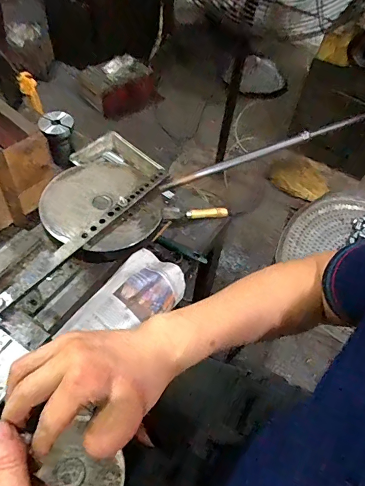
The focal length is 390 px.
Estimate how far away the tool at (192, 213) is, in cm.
78.8
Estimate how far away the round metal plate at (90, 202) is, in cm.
61.9
